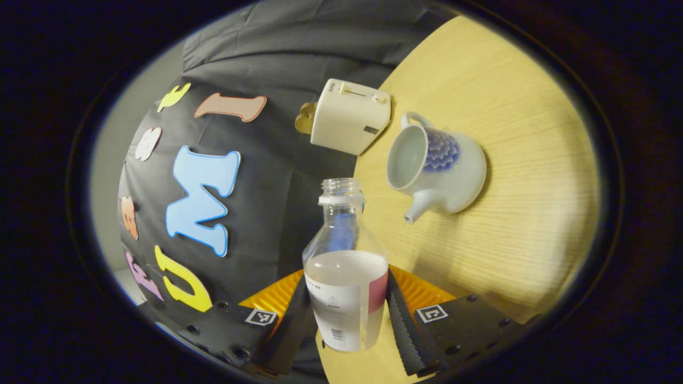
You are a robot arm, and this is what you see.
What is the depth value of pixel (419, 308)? Roughly 72 millimeters.
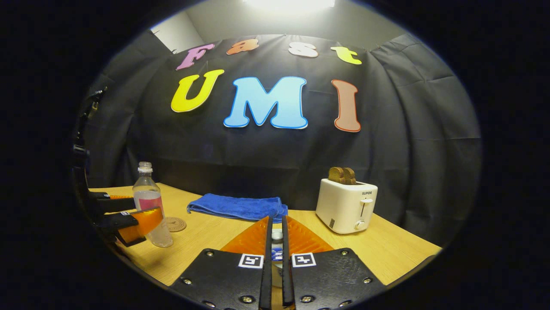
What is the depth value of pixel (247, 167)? Roughly 539 millimeters.
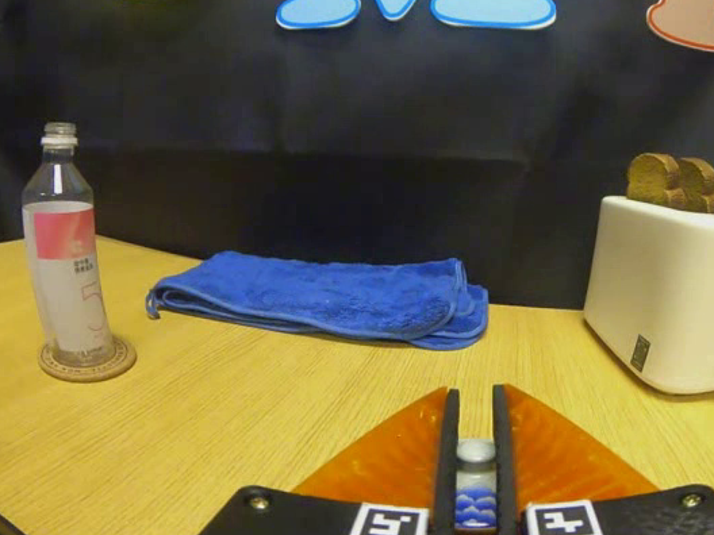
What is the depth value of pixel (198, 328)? Roughly 415 millimeters.
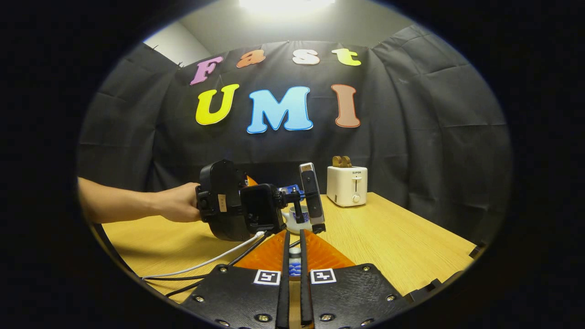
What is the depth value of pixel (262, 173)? Roughly 757 millimeters.
